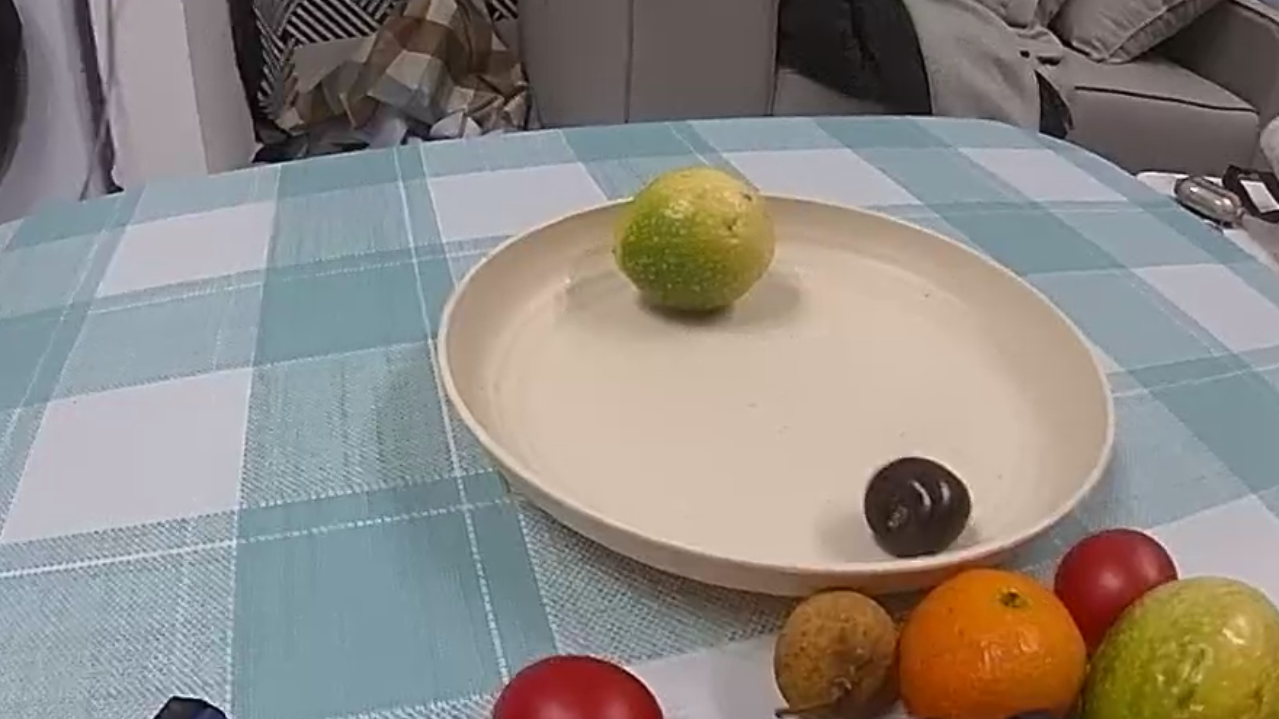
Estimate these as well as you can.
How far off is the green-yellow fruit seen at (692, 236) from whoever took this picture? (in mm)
approx. 272 mm

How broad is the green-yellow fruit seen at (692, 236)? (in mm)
approx. 49 mm

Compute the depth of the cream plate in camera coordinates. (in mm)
approx. 246 mm

